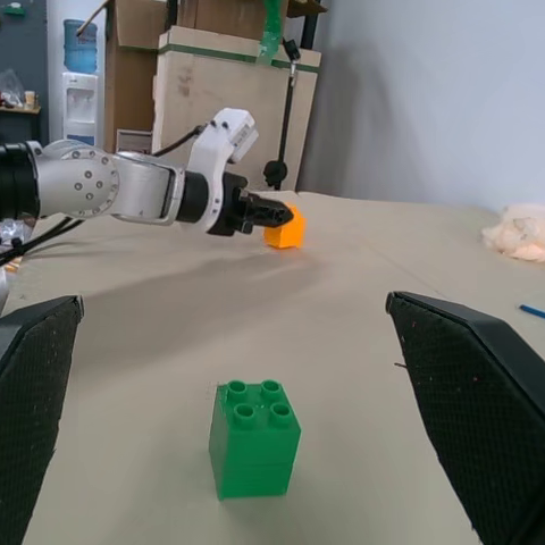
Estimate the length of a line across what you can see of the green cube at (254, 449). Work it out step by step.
Actual size ≈ 4.9 cm
Opposite edges: (254, 383), (254, 496)
Apparent size = 496 − 383 = 113 px
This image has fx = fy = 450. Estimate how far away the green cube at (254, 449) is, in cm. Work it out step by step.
Depth = focal length × actual size / apparent size = 450 × 4.9 / 113 = 19.5 cm
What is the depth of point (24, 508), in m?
0.071
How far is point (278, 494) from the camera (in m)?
0.199
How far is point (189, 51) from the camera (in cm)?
108.5
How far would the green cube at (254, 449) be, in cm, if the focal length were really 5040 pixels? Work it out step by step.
Depth = focal length × actual size / apparent size = 5040 × 4.9 / 113 = 218.5 cm
